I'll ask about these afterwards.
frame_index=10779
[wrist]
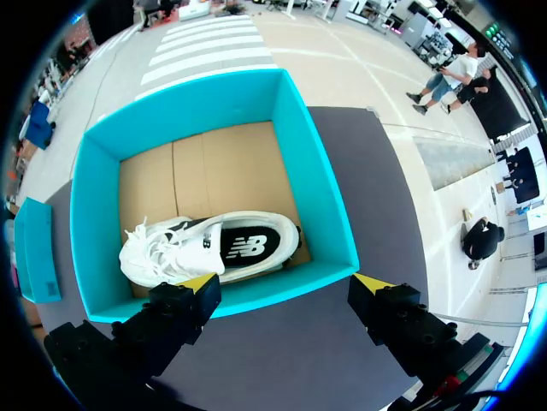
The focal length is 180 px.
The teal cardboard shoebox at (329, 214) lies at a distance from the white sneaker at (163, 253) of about 21 centimeters.
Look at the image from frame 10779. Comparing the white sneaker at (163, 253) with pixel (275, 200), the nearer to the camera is the white sneaker at (163, 253).
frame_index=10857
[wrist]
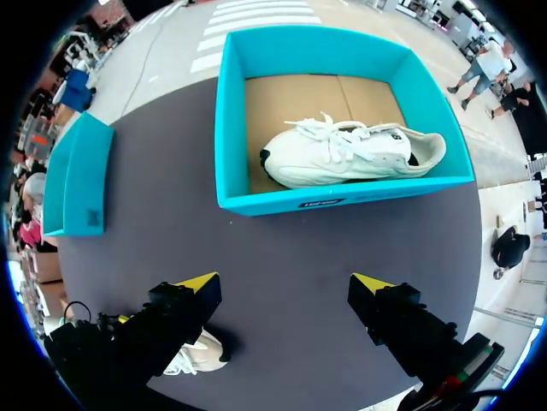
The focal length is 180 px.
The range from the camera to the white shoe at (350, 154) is 21 centimeters.
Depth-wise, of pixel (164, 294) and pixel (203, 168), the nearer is pixel (164, 294).
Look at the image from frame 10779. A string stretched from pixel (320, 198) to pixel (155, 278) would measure 25 centimeters.
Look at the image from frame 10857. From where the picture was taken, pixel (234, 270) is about 28 centimeters away.
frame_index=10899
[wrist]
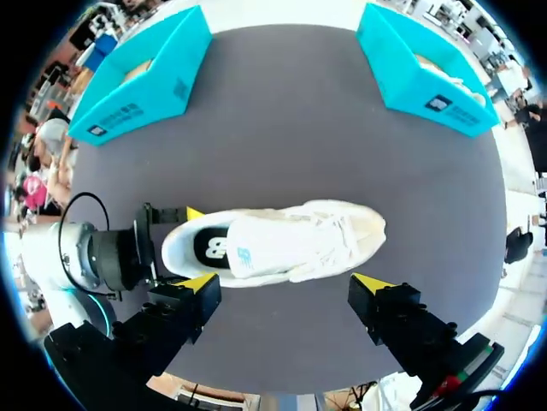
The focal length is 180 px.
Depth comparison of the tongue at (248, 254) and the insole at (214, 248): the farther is the insole.
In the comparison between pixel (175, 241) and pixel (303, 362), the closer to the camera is pixel (175, 241).
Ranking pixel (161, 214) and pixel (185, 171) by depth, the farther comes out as pixel (185, 171).
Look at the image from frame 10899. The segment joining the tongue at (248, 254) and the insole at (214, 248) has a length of 8 centimeters.
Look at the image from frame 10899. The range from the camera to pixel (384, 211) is 27 centimeters.
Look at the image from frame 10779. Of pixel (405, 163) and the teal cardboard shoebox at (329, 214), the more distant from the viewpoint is pixel (405, 163).
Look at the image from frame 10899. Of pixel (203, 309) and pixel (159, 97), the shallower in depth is pixel (203, 309).
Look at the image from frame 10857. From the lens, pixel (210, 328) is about 27 centimeters away.
